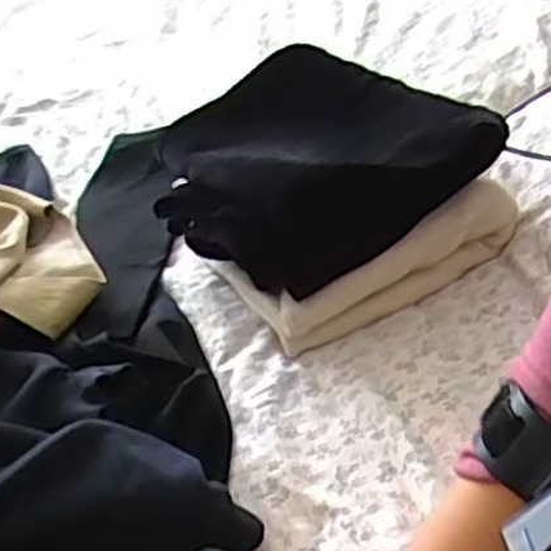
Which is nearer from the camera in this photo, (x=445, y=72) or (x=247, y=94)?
(x=247, y=94)

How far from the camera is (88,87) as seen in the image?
43.56 inches

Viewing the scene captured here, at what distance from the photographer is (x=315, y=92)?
752 mm

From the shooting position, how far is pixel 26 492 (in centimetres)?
49.2

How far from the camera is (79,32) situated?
124.4 cm

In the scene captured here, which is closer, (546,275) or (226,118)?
(546,275)

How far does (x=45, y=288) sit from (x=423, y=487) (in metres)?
0.332

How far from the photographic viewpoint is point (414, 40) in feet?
3.020

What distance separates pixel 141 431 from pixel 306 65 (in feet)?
1.284

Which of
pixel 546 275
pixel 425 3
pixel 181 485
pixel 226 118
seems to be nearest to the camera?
pixel 181 485

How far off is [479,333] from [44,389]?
1.071 feet

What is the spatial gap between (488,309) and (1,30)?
3.007 feet

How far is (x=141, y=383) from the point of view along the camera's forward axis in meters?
0.598

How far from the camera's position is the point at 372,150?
65.6cm

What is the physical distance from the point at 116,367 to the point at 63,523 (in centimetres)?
13.1

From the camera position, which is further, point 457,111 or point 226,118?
point 226,118

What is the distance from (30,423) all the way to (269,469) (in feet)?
0.537

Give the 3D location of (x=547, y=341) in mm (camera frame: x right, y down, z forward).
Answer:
(121, 29, 367)

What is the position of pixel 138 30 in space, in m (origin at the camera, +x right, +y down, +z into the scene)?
(-0.192, -0.347, 1.206)

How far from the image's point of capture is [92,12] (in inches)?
50.95

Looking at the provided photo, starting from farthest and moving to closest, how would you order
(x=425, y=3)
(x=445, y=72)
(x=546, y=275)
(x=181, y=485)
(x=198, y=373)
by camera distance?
1. (x=425, y=3)
2. (x=445, y=72)
3. (x=546, y=275)
4. (x=198, y=373)
5. (x=181, y=485)

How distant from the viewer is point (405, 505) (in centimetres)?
53.4

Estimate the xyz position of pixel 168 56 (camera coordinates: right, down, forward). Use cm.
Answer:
(-14.2, -29.3, 113.6)
